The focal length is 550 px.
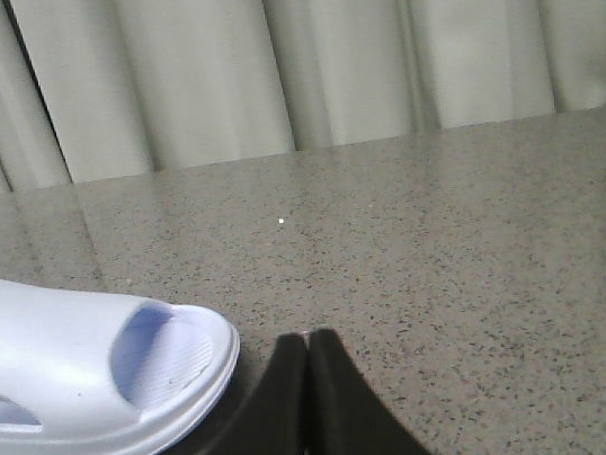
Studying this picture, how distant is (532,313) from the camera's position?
27.7cm

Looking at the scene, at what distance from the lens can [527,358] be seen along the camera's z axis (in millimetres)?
247

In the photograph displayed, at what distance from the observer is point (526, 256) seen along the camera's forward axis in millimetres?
331

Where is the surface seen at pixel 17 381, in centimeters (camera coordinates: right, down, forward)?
(-11.3, 6.1, 22.2)

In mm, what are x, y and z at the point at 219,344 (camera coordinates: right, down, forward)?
(-38, 52, 248)

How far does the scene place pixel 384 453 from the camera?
7.1 cm

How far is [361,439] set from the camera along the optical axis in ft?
0.246

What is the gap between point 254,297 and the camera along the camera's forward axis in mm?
336

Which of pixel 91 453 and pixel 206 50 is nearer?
pixel 91 453

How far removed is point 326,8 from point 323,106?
0.104 meters

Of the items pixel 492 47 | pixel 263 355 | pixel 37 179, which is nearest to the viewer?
pixel 263 355

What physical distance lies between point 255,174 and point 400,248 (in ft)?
0.818

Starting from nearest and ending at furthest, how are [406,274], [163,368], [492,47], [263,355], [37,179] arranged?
[163,368], [263,355], [406,274], [492,47], [37,179]

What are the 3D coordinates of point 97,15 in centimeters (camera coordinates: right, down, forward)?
(-21.7, -22.4, 58.7)

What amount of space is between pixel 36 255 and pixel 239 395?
11.23 inches

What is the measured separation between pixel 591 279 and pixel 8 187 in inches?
24.66

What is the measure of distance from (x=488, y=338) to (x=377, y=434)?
205mm

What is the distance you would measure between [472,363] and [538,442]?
50mm

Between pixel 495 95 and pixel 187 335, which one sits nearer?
pixel 187 335

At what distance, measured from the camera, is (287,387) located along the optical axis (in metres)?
0.090

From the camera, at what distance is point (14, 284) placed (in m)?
0.280

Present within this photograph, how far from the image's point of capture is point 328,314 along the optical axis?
30.5 centimetres

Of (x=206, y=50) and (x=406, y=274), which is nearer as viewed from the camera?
(x=406, y=274)
